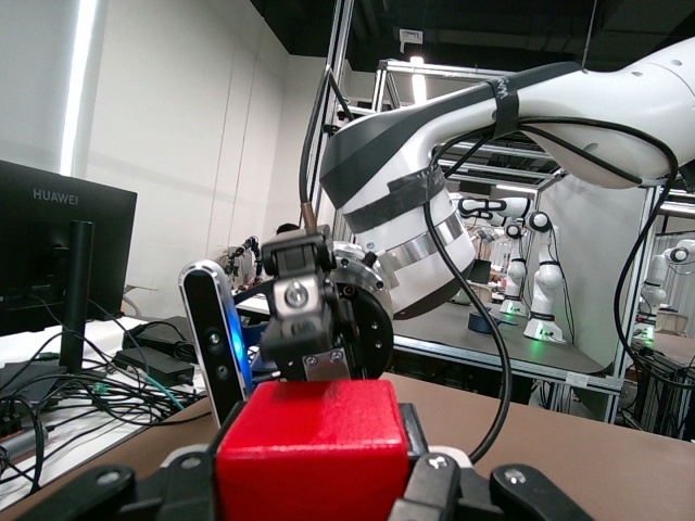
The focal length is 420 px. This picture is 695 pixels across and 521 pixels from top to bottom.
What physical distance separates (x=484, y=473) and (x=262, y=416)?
0.773 metres

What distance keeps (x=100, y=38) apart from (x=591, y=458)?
3255 mm

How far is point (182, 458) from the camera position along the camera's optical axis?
11.6 cm

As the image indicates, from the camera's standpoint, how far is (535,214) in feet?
8.043

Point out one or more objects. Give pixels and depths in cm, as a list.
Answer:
- red block (315, 445): 10.8 cm

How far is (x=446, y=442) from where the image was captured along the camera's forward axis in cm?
87.1

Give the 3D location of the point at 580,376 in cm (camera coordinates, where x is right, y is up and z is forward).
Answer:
(97.5, -47.0, 177.5)

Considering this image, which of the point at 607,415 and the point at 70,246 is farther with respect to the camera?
the point at 607,415

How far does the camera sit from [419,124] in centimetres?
39.2

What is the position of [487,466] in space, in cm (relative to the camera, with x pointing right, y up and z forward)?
(25.8, -38.1, 79.4)

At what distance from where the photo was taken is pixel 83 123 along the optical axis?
8.522 ft

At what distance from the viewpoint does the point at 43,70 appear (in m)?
2.394

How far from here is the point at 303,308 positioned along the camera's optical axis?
144 mm

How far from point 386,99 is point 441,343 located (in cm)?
138.8

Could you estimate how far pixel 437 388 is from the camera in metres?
1.217

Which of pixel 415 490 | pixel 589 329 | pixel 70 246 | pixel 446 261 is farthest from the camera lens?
pixel 589 329

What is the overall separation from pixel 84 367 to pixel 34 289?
201mm

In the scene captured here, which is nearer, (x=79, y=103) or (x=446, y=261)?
(x=446, y=261)
